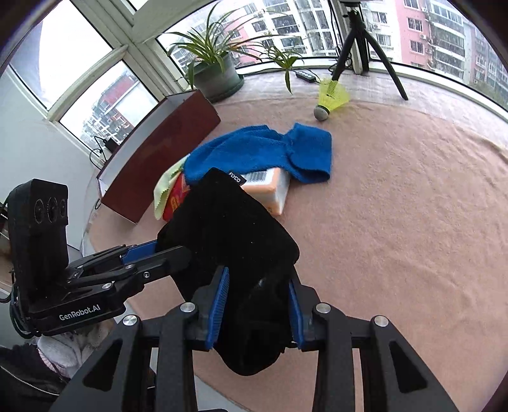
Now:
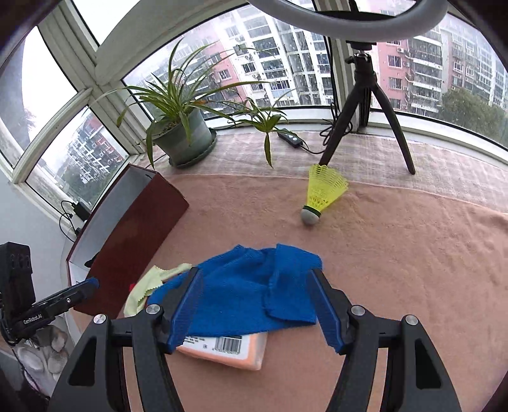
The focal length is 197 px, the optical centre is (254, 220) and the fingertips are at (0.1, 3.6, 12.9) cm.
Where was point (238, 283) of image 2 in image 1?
[262, 138]
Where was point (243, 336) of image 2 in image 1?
[267, 169]
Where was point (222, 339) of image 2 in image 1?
[249, 174]
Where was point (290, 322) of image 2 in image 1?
[307, 174]
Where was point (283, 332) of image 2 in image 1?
[302, 187]
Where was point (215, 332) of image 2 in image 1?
[244, 169]
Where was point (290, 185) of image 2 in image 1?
[305, 101]
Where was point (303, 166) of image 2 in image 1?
[315, 91]
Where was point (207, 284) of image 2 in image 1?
[234, 137]
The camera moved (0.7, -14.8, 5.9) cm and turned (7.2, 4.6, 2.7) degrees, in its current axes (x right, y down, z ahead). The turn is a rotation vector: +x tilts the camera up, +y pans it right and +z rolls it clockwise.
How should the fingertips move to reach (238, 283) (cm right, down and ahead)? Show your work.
In image 1: (262, 138)
Lens distortion: too large to triangulate
Estimated depth ≈ 20.3 cm
Right of the camera ≈ -1.7 cm
Down from the camera ≈ 6.8 cm
Offset = (right, down, depth) - fingertips = (-1.7, 6.8, 20.3) - (0.1, 3.6, 12.9) = (-1.8, 3.2, 7.4) cm
Between the fingers? no
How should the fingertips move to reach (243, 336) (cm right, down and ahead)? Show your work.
In image 1: (267, 169)
Lens distortion: too large to triangulate
Estimated depth ≈ 17.2 cm
Right of the camera ≈ -1.1 cm
Down from the camera ≈ 11.7 cm
Offset = (right, down, depth) - fingertips = (-1.1, 11.7, 17.2) - (0.1, 3.6, 12.9) = (-1.2, 8.1, 4.3) cm
Between the fingers? no
